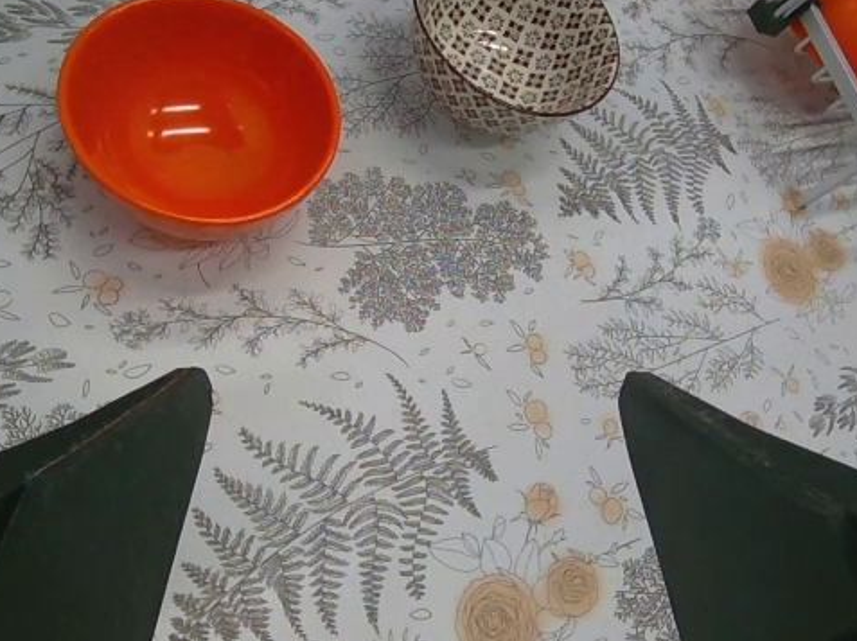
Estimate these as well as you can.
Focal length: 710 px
If the jaws kept going straight ahead, would they pass within 1.7 in of the white patterned bowl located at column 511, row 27? True or false?
false
Is the white patterned bowl still farther away than 30 in along the line the tool tip is pointing? True or false?
false
